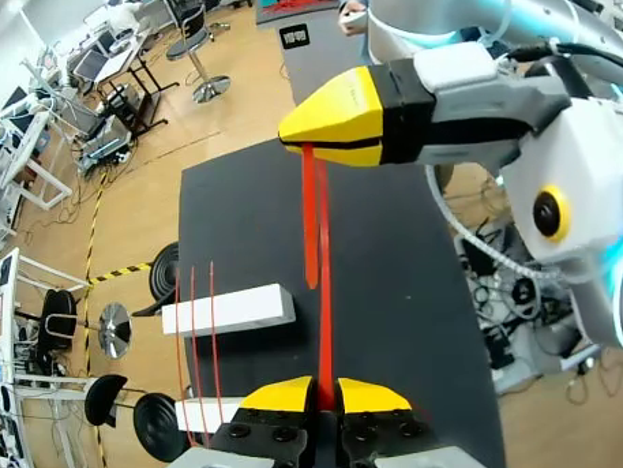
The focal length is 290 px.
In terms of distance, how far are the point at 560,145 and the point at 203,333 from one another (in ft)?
2.023

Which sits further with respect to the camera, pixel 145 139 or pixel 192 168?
pixel 145 139

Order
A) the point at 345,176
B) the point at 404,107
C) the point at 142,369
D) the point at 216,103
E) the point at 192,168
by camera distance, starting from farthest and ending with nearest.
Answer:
the point at 216,103, the point at 142,369, the point at 192,168, the point at 345,176, the point at 404,107

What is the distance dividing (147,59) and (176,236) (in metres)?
3.177

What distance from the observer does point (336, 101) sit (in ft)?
0.367

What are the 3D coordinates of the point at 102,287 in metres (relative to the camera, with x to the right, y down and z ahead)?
(-1.535, 0.351, 1.685)

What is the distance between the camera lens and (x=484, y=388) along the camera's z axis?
48.1cm

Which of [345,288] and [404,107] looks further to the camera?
[345,288]

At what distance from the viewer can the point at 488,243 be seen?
3.910ft

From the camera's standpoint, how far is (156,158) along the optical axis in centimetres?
205.6

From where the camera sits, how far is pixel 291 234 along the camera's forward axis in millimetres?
702

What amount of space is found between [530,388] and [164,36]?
573.6 centimetres

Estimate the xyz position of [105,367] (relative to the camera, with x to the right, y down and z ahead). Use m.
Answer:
(-1.440, 0.873, 1.452)

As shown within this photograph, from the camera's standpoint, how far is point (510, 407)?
3.223 ft

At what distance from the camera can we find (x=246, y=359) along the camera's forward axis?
1.966 feet

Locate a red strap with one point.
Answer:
[323,314]

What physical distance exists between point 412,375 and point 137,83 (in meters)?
3.794

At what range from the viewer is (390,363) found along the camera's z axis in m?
0.547
